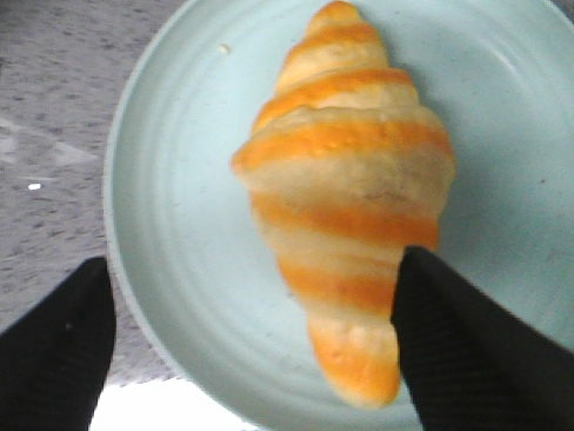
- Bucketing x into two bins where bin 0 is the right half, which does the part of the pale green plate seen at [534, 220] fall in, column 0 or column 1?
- Column 0.
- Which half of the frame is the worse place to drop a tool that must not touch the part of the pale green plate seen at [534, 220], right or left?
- Right.
